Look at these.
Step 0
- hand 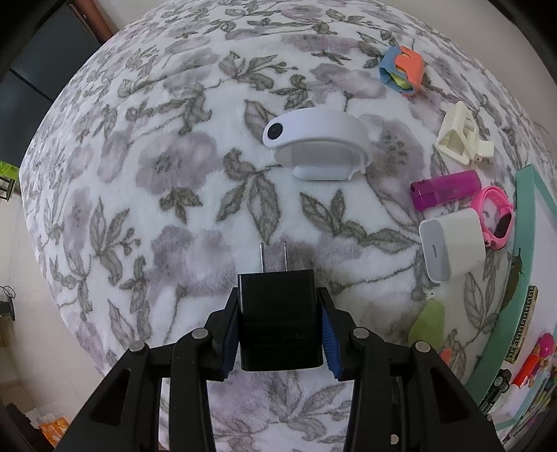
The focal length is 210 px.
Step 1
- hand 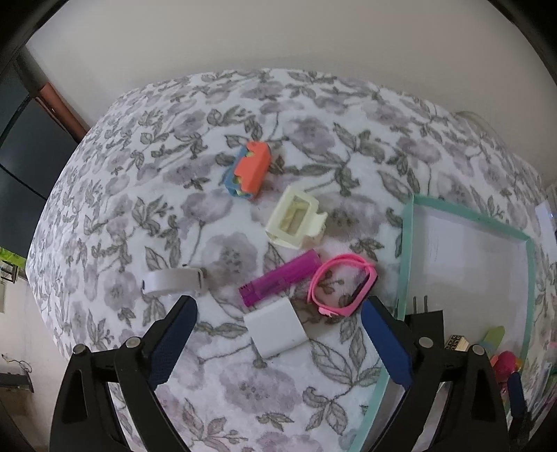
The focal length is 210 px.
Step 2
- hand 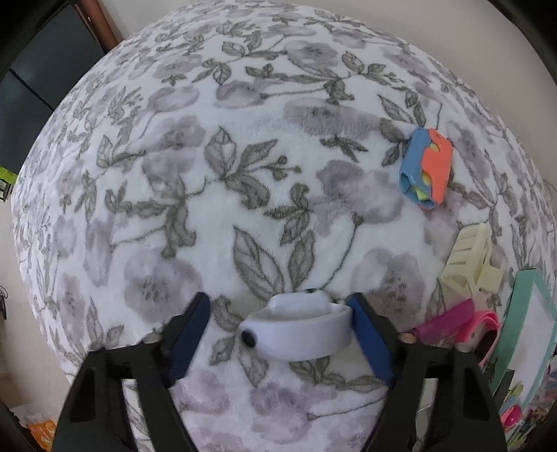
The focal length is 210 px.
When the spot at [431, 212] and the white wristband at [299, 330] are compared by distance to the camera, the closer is the white wristband at [299, 330].
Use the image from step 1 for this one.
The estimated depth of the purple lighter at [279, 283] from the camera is 19 centimeters.
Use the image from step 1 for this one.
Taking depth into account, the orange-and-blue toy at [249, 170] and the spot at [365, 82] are 29 centimeters apart.
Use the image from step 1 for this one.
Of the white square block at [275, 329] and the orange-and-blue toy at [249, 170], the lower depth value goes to the white square block.
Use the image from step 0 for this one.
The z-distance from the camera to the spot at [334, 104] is 14 centimeters.
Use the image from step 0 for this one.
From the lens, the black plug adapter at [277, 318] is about 10 centimeters away.
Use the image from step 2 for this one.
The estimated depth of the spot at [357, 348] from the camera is 13 centimeters.
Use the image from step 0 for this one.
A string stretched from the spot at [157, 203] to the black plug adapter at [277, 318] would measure 12 centimeters.
